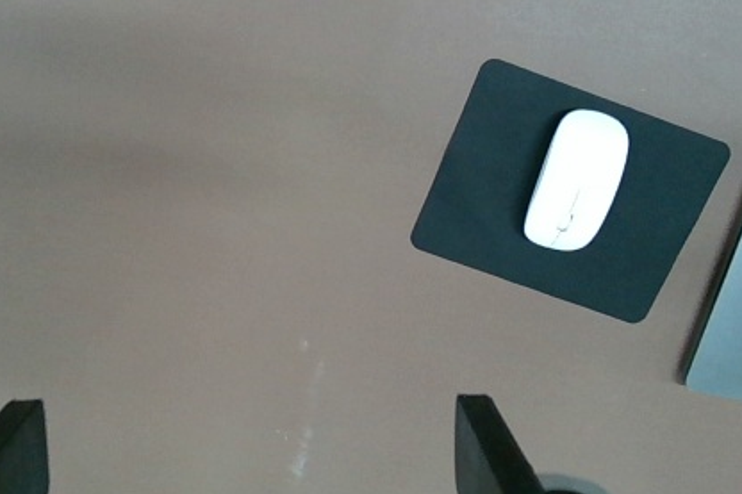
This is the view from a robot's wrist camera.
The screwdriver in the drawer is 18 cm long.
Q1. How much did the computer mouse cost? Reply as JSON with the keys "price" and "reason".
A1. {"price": null, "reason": "The photo doesn't show what the mouse cost."}

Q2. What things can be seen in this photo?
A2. A white computer mouse on a dark mouse pad, part of a grey flat object at the right edge, part of a rounded grey object at the bottom edge, and two dark gripper fingers on a brownish surface.

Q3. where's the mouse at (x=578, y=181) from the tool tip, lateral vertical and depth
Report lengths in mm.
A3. 221 mm to the right, 6 mm up and 358 mm forward, gripper frame.

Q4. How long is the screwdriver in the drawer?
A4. The screwdriver in the drawer is 18 cm long.

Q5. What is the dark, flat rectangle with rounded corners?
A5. A mouse pad

